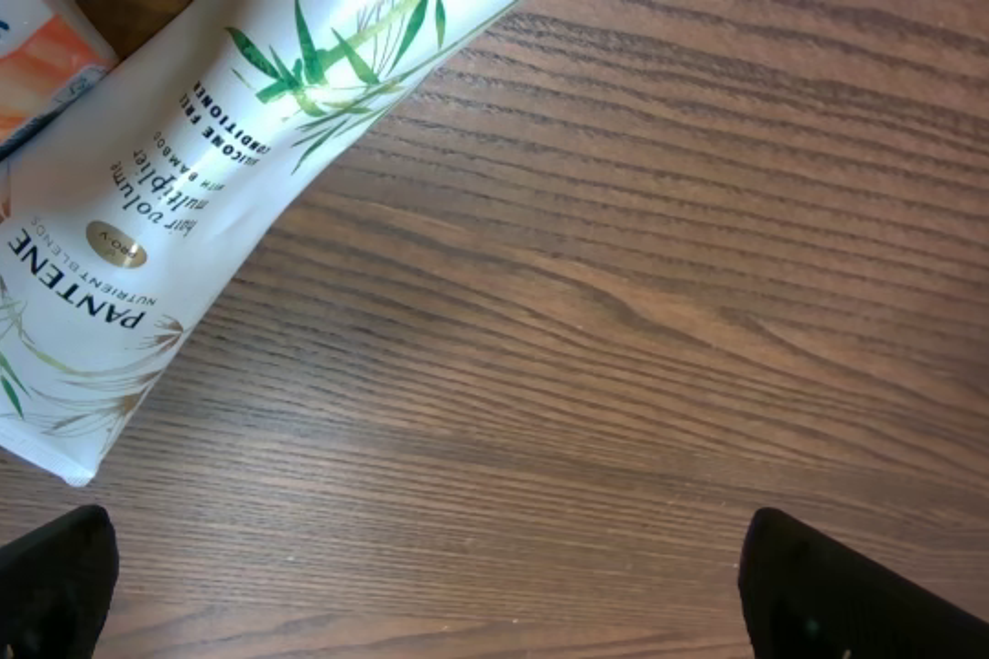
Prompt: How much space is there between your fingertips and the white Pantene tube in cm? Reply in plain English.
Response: 10.2 centimetres, roughly.

